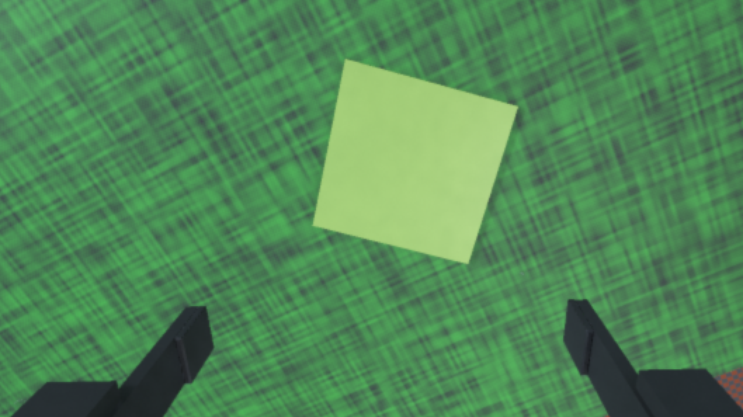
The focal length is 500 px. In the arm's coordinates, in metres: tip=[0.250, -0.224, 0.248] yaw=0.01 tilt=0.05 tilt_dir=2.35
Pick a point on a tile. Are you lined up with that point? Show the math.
Tile: pixel (410, 162)
Where the gripper would land: (411, 170)
Error right in the picture: about -0.001 m
Error up in the picture: about 0.005 m
Picture right, in the arm's axes = (cos(yaw), sin(yaw)) = (cos(0.01), sin(0.01)) = (1.000, 0.010)
Picture up, in the arm's axes = (-sin(yaw), cos(yaw)) = (-0.010, 1.000)
Move = error right * picture right + error up * picture up = -0.001 * (1.000, 0.010) + 0.005 * (-0.010, 1.000) = (-0.001, 0.005) m
Goal = tip + move = (0.250, -0.224) + (-0.001, 0.005) = (0.249, -0.219) m
Distance to move = sqrt((-0.001)^2 + 0.005^2) = 0.005 m
Lined up (within 0.02 m)? 0.005 < 0.02, so yes
